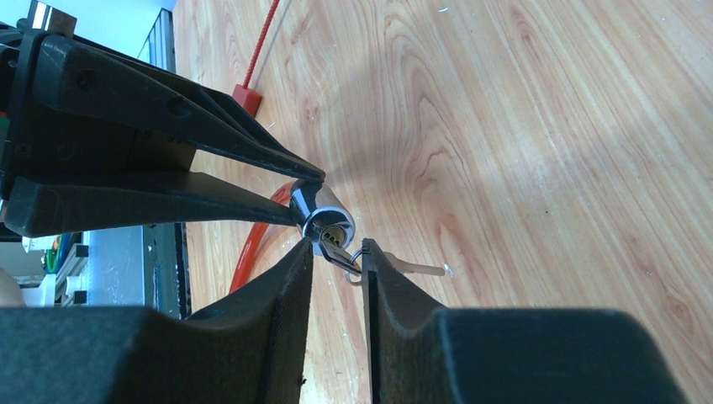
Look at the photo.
Q: Say the depth of the spot at pixel (666, 151).
A: Looks like 14.9 cm.
Q: Say the depth of the spot at pixel (683, 336).
A: Looks like 13.9 cm.
Q: Say the depth of the spot at pixel (357, 293).
A: Looks like 25.8 cm.
Q: Say the depth of the spot at pixel (532, 236).
A: Looks like 18.1 cm.
Q: Say the depth of the spot at pixel (75, 142).
A: Looks like 14.3 cm.
Q: Say the depth of the spot at pixel (68, 209).
A: Looks like 13.5 cm.
